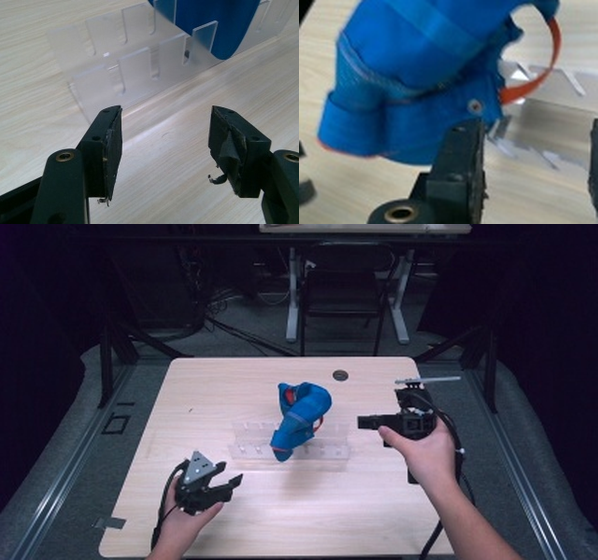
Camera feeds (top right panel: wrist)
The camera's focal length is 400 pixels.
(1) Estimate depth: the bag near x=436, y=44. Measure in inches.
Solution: 7.8 inches.
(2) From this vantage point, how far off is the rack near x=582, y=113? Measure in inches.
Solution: 13.2 inches.
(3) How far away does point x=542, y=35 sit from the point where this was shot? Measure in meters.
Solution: 0.395 meters.
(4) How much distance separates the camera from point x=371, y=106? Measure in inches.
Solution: 9.0 inches.
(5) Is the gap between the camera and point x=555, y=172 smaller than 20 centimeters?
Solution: Nope.
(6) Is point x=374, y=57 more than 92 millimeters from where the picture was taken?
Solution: Yep.
